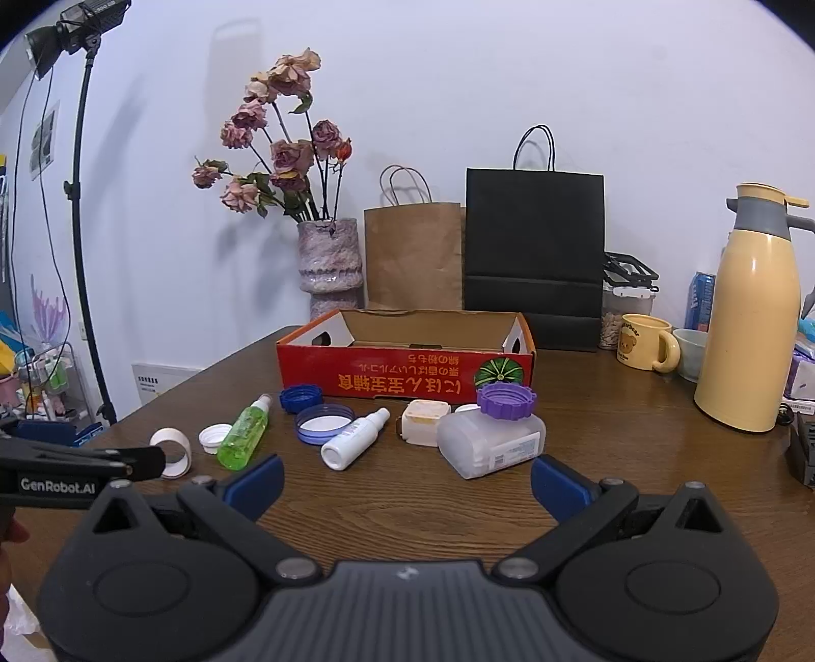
Of the two objects, the yellow mug and the purple cap at pixel (499,401), the one that is longer in reality is the yellow mug.
direction to move the yellow mug to reach the blue cap at pixel (295,398), left or right: left
the depth move for the yellow mug to reach the purple cap at pixel (499,401), relative to the camera, is closer
Moving the yellow mug over to the purple cap at pixel (499,401) requires a horizontal shift in the frame to the left.
